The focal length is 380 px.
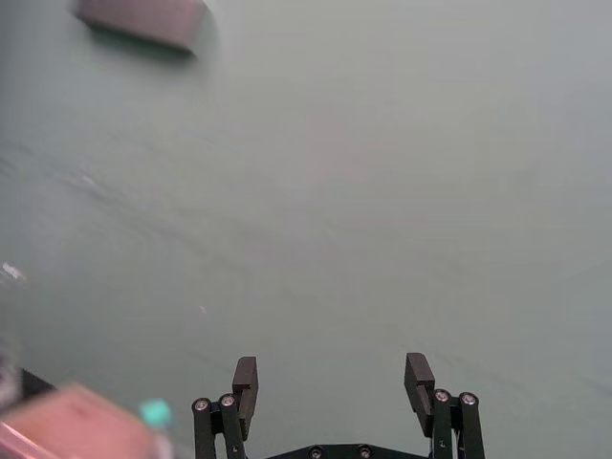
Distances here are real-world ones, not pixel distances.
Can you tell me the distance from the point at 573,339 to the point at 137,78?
0.838 meters

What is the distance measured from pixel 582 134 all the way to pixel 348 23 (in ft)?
1.288

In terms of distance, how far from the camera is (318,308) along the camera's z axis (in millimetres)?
622

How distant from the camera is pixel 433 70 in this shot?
22.64 inches

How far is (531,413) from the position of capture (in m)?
0.556

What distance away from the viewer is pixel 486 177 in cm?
56.6

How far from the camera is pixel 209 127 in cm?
65.8

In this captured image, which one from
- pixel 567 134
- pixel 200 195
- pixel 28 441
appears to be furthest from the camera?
pixel 200 195

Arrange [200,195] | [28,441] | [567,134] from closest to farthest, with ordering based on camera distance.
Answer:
[28,441]
[567,134]
[200,195]

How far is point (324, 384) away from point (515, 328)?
31.0cm

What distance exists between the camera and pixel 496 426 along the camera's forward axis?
565 mm

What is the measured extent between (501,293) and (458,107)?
28.8 cm

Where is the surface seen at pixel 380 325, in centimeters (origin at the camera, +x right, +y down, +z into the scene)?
(11.2, 14.4, 60.1)

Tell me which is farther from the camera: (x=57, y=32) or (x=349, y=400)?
(x=57, y=32)

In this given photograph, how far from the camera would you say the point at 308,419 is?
0.630 metres

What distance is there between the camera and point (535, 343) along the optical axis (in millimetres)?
553

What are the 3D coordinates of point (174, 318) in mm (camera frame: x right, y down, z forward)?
(-245, 151, 681)

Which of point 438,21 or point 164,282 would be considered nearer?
point 438,21

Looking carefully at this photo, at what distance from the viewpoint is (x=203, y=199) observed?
663 mm

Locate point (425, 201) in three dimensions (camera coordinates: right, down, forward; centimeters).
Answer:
(17.9, -5.3, 58.4)

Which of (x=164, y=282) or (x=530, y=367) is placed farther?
(x=164, y=282)

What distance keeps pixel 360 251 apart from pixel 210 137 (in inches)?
12.86

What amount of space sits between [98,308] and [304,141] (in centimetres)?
50.2
